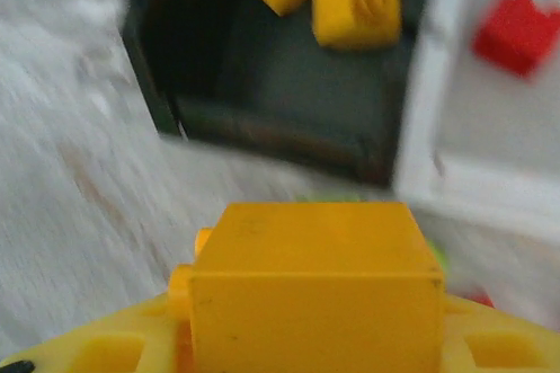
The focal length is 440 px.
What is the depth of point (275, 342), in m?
0.059
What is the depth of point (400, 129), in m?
0.163
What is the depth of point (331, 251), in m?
0.064
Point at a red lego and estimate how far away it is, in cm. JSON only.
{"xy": [517, 37], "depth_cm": 18.2}
